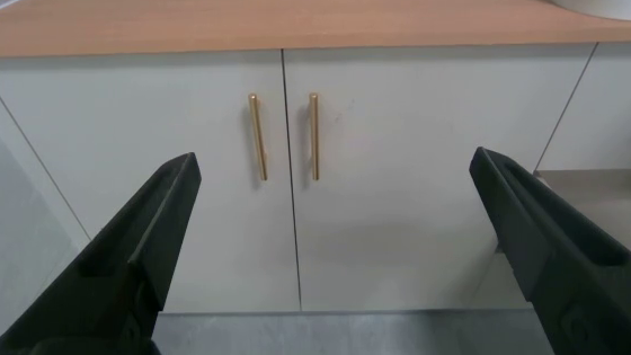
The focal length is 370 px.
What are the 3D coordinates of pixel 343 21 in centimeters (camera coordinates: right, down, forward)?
(3.6, -20.4, 48.3)

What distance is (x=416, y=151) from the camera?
0.60m

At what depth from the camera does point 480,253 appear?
79.6 centimetres

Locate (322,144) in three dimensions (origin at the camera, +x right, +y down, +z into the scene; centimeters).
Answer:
(1.1, -5.2, 57.9)

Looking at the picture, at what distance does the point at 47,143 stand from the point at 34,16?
186 mm

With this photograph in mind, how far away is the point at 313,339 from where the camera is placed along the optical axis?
101.7cm

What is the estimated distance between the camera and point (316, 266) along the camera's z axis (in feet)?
2.65

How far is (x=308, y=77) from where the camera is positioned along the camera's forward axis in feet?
1.63

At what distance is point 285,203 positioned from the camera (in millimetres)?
667

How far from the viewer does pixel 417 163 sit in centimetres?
61.5

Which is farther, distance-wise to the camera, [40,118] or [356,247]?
[356,247]

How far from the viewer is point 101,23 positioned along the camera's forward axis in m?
0.50

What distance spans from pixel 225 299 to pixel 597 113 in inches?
32.55

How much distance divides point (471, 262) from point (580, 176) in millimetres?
308

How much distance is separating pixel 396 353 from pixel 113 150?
85.4cm

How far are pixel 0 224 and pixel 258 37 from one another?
498 mm

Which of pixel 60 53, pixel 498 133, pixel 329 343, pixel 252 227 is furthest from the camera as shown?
pixel 329 343

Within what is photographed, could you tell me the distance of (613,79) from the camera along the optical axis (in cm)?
52.5

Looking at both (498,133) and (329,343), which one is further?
(329,343)

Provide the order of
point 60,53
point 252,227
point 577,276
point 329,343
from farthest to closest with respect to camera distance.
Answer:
1. point 329,343
2. point 252,227
3. point 60,53
4. point 577,276

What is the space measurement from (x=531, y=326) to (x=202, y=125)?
1038 millimetres

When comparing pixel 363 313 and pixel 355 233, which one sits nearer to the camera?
pixel 355 233

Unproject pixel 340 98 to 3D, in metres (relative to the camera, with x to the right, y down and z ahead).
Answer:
(0.035, -0.112, 0.522)
